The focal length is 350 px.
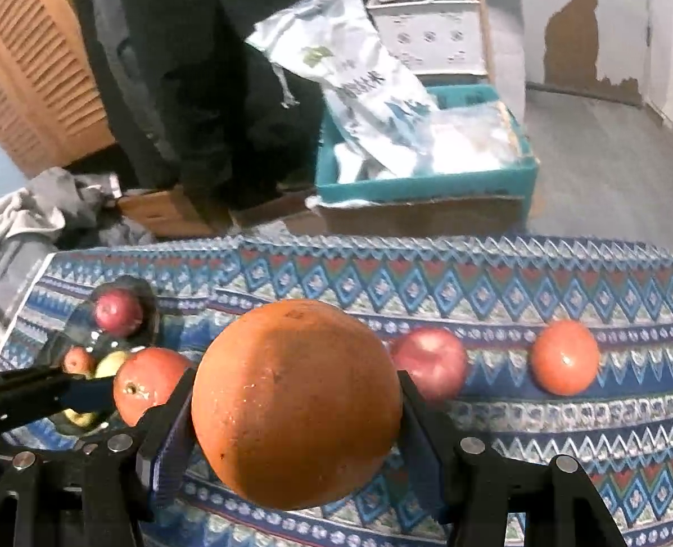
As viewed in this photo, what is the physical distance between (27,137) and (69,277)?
724mm

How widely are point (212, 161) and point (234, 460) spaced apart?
646 millimetres

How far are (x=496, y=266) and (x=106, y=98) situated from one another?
784 millimetres

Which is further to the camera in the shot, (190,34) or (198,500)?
(190,34)

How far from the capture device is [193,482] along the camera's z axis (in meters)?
0.260

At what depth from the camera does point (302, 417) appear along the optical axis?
2.98 inches

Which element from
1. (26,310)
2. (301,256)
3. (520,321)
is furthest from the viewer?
(26,310)

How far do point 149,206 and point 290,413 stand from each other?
107.8 cm

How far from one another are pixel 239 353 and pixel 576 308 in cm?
34.8

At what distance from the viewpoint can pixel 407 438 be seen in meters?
0.090

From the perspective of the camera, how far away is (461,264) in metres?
0.343

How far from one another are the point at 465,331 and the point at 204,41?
58.0 cm

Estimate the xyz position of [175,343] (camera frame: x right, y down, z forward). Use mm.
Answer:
(-197, 85, 388)

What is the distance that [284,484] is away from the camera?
0.074 m

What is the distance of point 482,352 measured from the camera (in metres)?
0.307

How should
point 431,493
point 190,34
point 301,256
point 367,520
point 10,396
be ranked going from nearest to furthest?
1. point 431,493
2. point 10,396
3. point 367,520
4. point 301,256
5. point 190,34

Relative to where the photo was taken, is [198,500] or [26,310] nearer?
[198,500]

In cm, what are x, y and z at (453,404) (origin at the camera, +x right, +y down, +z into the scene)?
(10.9, 11.6, 28.7)

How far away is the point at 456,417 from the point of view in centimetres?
27.9

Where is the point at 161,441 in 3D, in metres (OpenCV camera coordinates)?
(-0.042, 0.041, 0.069)

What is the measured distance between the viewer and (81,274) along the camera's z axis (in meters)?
0.524

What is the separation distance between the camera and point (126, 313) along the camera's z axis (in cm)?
39.1
